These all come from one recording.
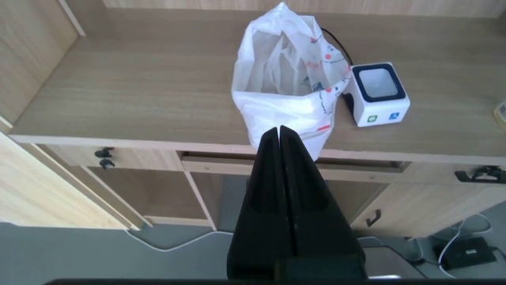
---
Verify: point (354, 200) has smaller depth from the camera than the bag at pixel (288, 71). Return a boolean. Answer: false
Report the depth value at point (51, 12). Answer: 0.513 meters
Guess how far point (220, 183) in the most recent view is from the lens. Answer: 0.996 meters
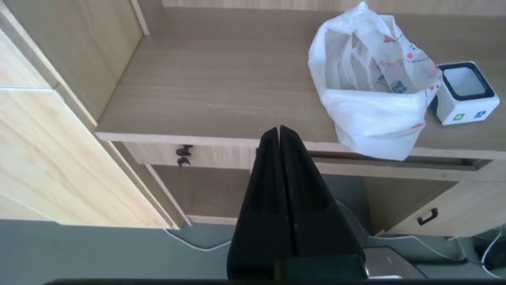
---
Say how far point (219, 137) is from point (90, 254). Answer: 0.800 meters
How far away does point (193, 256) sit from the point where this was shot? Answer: 0.900 meters
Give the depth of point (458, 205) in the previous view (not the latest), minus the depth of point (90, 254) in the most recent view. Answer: -0.294 meters
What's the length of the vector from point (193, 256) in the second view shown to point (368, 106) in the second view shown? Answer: 0.780 meters
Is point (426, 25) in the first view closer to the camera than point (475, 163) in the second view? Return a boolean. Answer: false
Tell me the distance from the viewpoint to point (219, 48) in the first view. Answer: 0.562 meters
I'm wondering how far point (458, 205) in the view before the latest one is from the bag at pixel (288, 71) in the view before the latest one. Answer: 0.518 meters
